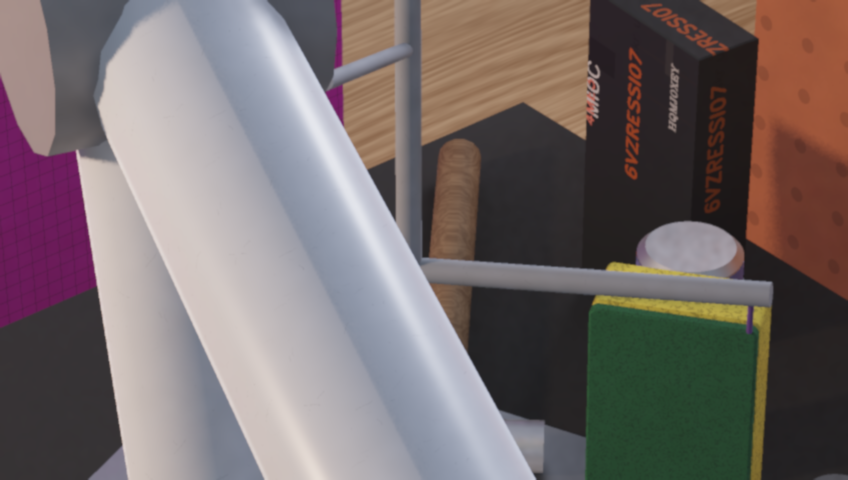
The distance from the surface at <18, 177> to the box seen at <665, 124> is 0.5 m.
The vector from the surface at <811, 464> to the surface at <590, 110> has a length of 0.2 m.
Judging by eye, the box seen at <665, 124> is 1.7 m from the camera.
Comparing the surface at <231, 1> and the surface at <811, 464>, the more distant object is the surface at <811, 464>.
The camera sees the surface at <341, 75> at a depth of 1.2 m.
The surface at <146, 369> is at a depth of 1.1 m.
The distance between the camera and the surface at <18, 177> comes out to 2.0 m.
The distance from the camera to the surface at <590, 110> is 1.7 m.
